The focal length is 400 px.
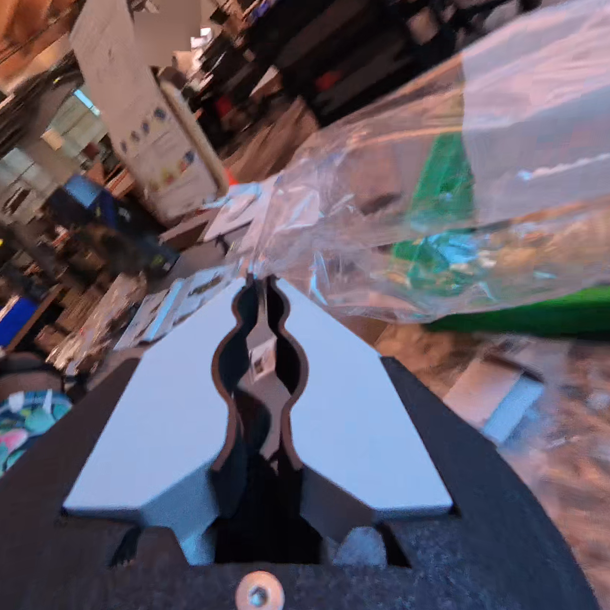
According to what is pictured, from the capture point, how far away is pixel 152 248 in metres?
1.037

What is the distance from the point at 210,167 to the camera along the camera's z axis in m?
0.797

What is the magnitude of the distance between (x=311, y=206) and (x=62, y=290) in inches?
97.59

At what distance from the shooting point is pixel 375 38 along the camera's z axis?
141.0 centimetres

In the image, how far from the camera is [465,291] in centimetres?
15.5

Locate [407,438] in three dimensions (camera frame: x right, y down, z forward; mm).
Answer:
(19, 26, 77)

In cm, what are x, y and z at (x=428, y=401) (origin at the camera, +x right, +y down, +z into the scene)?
(2.5, 2.1, 8.7)

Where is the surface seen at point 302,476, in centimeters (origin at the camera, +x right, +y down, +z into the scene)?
(-0.1, 3.0, 6.9)

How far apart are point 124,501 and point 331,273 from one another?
13.8 centimetres

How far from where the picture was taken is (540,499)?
25.1 centimetres

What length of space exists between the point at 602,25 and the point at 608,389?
0.738ft

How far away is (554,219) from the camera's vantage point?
5.11 inches

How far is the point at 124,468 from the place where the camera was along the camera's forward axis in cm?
6.6

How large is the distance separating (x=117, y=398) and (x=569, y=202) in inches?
5.24

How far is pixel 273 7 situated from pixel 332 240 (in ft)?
4.990

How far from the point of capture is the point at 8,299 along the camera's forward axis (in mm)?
2228

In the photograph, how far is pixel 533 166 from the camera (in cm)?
12.3
